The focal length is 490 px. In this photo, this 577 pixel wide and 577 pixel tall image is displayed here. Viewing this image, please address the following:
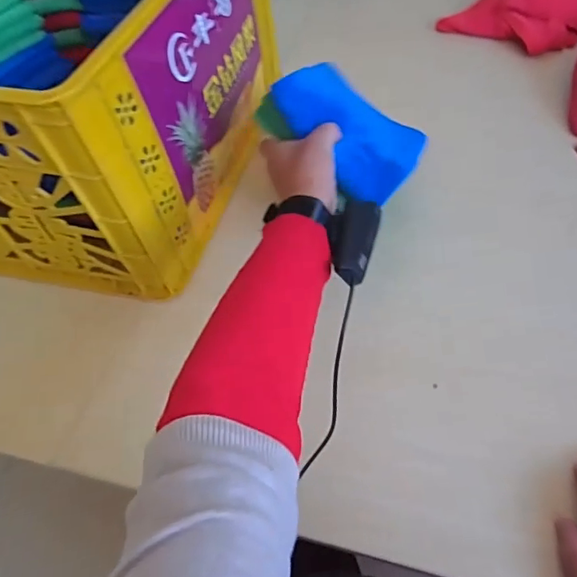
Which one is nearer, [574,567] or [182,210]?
[574,567]

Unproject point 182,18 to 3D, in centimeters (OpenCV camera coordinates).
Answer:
(-10.9, -27.9, 49.1)

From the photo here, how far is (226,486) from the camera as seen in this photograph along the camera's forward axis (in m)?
0.245

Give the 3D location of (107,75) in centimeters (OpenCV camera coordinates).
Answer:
(-14.7, -17.5, 40.2)

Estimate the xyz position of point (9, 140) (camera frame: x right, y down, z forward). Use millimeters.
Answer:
(-234, -127, 430)

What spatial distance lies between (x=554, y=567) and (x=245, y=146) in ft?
1.928

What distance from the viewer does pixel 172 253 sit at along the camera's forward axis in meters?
0.571

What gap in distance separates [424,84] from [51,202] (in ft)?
1.675

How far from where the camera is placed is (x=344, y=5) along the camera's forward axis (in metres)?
0.985

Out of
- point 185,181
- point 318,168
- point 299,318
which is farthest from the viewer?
point 185,181

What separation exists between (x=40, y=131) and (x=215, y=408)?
26.1 centimetres

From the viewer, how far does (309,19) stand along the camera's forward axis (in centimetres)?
94.1

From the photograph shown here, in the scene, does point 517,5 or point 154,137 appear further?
point 517,5

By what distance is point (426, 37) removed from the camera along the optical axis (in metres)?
0.863

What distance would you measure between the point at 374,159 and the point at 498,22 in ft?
1.800

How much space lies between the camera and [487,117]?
0.625 m

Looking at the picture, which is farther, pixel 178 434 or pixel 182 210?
pixel 182 210

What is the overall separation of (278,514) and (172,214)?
0.366m

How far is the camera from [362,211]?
418 mm

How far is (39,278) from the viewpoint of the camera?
0.667 metres

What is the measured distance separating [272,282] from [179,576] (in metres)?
0.187

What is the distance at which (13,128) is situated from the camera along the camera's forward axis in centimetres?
41.8

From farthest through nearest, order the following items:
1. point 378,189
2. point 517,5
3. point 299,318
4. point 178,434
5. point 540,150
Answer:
point 517,5
point 540,150
point 378,189
point 299,318
point 178,434
